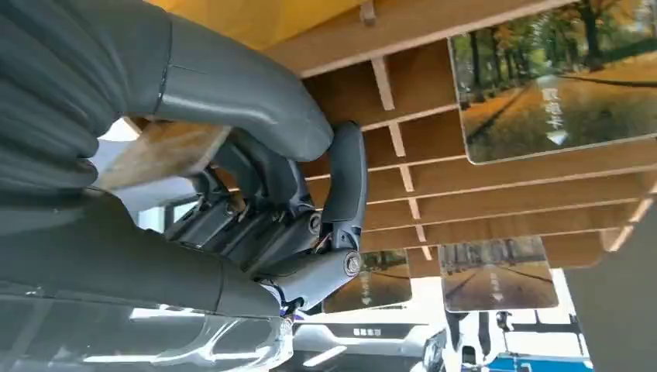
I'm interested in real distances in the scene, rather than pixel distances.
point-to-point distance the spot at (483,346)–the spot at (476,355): 69 millimeters.
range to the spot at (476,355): 1751 millimeters.
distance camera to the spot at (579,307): 260 millimeters.
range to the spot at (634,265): 260 millimeters.
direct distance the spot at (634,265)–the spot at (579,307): 54 millimeters.
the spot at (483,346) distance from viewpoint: 1784 millimeters.
